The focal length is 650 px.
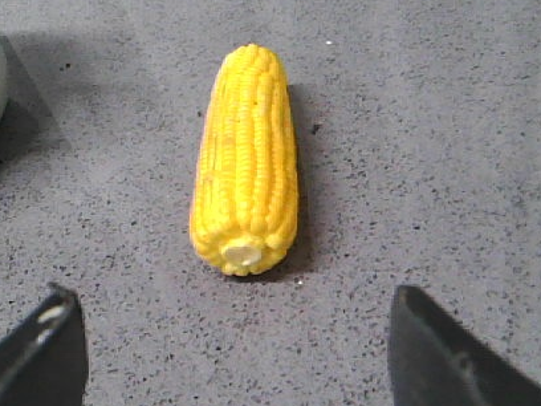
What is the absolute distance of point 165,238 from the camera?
1.119 feet

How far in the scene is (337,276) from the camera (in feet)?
0.997

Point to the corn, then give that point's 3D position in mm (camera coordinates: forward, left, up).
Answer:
(245, 161), at (302, 11, 20)

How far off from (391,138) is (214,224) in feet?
0.430

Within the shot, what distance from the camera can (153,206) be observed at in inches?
14.20

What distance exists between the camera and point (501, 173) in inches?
13.05

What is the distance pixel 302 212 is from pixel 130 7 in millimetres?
311

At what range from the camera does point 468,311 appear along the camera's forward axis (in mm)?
279

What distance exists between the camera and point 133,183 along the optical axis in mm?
378

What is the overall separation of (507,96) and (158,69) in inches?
9.39

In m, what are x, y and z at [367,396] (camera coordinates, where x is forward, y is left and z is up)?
(0.261, -0.037, -0.074)

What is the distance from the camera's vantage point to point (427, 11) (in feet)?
1.493

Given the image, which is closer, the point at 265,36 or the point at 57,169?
the point at 57,169

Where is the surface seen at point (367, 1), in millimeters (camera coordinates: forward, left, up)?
(482, -73, 150)

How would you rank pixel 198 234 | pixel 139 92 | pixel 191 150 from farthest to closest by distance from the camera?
pixel 139 92
pixel 191 150
pixel 198 234

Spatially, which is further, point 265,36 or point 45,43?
point 45,43

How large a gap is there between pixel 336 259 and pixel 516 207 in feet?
0.289

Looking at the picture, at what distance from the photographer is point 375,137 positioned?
1.211ft
